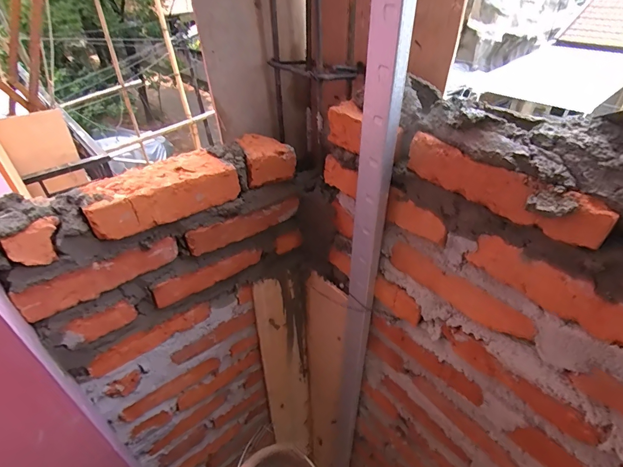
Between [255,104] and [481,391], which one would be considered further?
[255,104]

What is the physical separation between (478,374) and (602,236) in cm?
26.7

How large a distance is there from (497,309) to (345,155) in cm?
26.6

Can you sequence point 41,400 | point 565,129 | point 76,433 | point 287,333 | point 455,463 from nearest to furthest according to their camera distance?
point 565,129 < point 41,400 < point 76,433 < point 455,463 < point 287,333

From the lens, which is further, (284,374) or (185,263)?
(284,374)

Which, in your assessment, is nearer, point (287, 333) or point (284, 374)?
point (287, 333)

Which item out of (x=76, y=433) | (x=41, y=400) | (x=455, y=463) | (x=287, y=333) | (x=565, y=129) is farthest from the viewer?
(x=287, y=333)

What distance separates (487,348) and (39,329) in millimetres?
558

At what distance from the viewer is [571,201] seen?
0.954ft

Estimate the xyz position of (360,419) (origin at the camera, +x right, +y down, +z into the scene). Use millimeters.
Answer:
(116, 438, 837)

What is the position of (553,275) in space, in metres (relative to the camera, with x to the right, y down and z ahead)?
(0.228, 0.040, 0.334)

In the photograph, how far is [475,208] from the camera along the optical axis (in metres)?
0.37

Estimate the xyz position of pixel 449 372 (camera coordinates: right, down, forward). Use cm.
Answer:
(19.7, 19.8, 50.7)

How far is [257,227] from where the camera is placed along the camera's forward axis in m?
0.58

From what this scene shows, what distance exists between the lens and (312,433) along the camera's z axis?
44.57 inches

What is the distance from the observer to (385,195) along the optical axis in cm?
43.6

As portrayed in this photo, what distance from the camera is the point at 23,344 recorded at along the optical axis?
0.38 meters

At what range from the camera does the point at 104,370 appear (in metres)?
0.54

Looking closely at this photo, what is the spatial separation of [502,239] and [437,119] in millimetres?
141

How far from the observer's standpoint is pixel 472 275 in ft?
1.32

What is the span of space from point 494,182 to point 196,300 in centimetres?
47.4

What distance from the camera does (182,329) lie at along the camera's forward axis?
602mm

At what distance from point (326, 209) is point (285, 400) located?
24.42 inches
